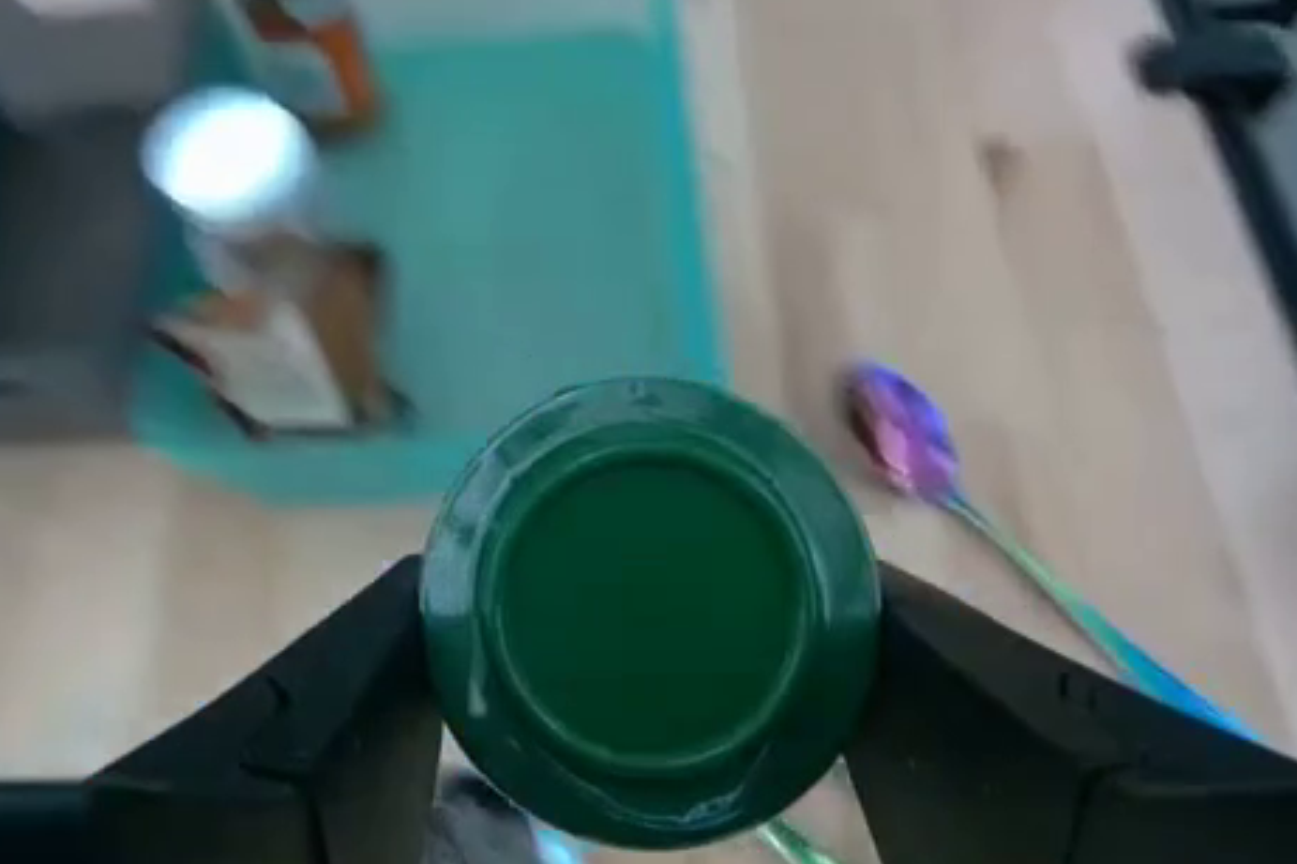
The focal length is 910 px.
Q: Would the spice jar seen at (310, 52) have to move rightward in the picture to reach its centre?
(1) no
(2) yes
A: 2
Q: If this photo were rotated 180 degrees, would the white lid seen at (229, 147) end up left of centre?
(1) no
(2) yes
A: 1
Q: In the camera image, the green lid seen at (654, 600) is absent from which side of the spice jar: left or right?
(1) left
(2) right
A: 1
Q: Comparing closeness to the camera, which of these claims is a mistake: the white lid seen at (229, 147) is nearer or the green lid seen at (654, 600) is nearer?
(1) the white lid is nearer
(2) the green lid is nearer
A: 1
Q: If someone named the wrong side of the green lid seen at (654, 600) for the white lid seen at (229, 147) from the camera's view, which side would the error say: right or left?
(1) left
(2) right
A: 2
